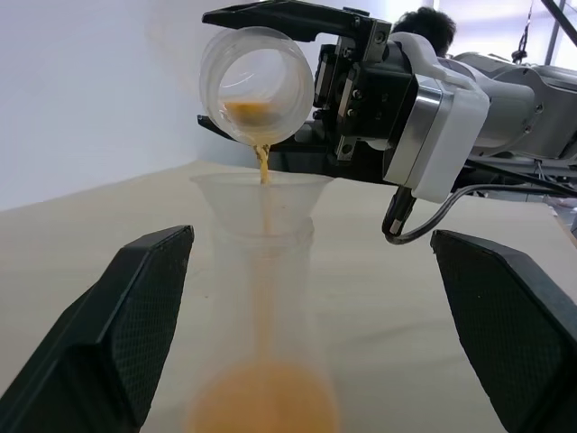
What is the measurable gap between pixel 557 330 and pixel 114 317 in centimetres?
7.3

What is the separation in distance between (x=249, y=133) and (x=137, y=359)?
0.14 meters

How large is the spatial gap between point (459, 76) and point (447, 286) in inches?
3.97

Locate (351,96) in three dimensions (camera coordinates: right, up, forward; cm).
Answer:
(2.9, 5.5, 16.2)

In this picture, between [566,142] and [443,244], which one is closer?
[443,244]

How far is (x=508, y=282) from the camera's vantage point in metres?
0.07

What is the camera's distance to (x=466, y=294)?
8.4 cm

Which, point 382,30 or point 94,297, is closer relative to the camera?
point 94,297

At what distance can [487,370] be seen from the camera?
0.07 metres

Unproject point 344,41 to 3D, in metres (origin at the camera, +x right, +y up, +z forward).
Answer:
(0.028, 0.086, 0.172)

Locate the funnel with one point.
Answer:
(262, 194)

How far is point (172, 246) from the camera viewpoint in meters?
0.09

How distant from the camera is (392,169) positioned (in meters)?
0.16

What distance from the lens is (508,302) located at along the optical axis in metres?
0.07

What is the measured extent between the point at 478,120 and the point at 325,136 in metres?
0.08

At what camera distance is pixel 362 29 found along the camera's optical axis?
0.17m

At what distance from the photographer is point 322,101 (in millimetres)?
201

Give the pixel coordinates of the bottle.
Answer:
(262,298)

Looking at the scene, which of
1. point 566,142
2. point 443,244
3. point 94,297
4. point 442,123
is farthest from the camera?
point 566,142

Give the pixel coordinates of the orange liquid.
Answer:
[262,411]
